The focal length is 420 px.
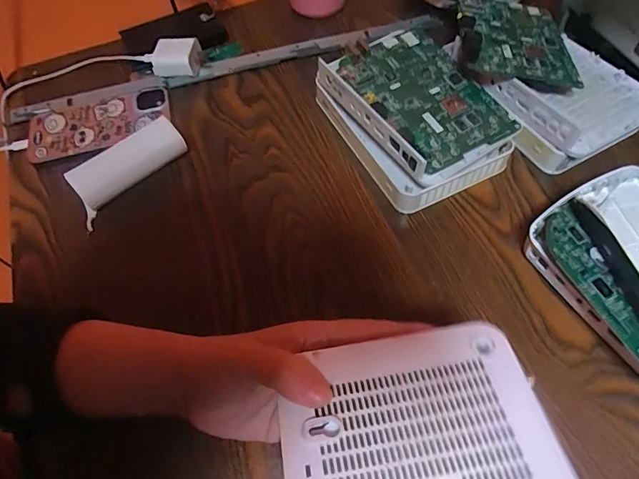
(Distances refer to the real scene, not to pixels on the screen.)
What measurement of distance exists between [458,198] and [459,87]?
0.102 meters

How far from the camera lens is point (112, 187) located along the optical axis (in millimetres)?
374

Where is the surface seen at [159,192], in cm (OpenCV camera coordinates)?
(-14.4, -4.2, 38.1)

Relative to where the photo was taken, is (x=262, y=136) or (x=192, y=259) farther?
(x=262, y=136)

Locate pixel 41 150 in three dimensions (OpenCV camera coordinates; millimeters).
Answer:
(-268, -86, 406)

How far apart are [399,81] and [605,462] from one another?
33.0cm

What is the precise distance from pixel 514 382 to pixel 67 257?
1.147 feet

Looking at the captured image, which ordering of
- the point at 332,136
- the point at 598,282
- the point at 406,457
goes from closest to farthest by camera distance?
the point at 406,457, the point at 598,282, the point at 332,136

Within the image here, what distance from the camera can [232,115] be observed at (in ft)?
1.393

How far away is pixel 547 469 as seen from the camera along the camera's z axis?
176 mm

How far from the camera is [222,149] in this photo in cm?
40.2

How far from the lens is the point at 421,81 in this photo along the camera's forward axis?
0.384m

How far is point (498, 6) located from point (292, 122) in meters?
0.246

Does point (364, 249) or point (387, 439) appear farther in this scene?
point (364, 249)

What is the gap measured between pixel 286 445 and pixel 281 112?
1.039 ft

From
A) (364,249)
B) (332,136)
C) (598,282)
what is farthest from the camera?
(332,136)

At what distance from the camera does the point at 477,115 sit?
1.200 ft

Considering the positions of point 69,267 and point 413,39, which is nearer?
point 69,267

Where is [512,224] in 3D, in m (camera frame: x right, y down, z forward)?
(0.162, -0.012, 0.354)

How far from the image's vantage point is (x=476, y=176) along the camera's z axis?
0.363m

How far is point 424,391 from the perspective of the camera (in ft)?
0.650

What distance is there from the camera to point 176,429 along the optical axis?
280 millimetres

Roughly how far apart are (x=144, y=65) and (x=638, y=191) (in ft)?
1.517
